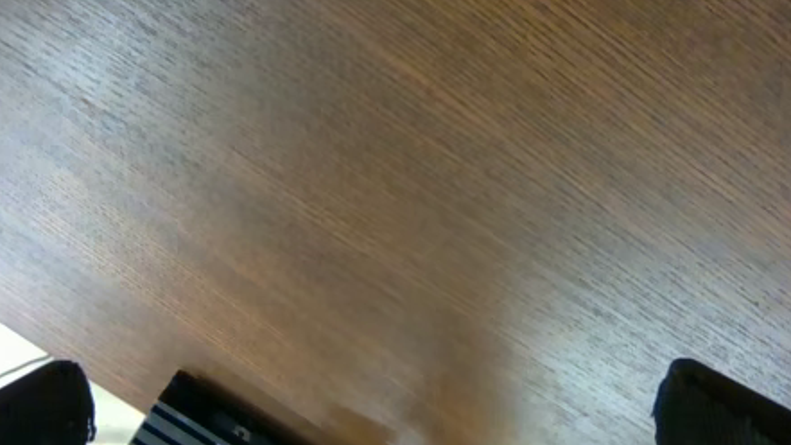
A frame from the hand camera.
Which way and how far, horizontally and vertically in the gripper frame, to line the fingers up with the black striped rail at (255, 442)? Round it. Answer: Left: 0.07 meters / down: 0.19 meters.
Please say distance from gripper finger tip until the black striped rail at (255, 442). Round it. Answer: About 0.25 meters.
